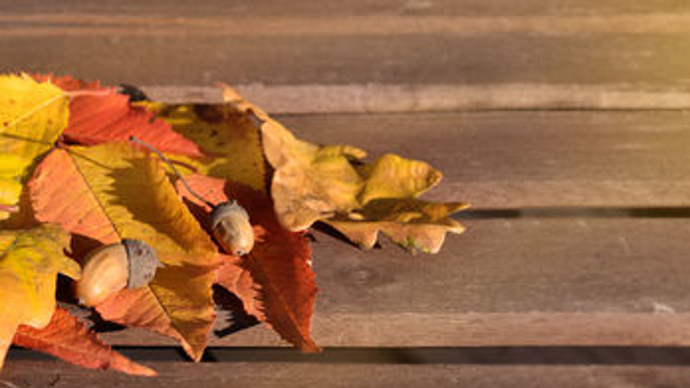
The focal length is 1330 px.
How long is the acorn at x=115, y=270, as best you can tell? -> 0.028 m
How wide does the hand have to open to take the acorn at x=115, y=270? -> 0.015 m
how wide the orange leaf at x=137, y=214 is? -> 0.045 m
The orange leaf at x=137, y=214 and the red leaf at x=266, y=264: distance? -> 0.046 m
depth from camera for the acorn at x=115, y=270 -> 0.416 m
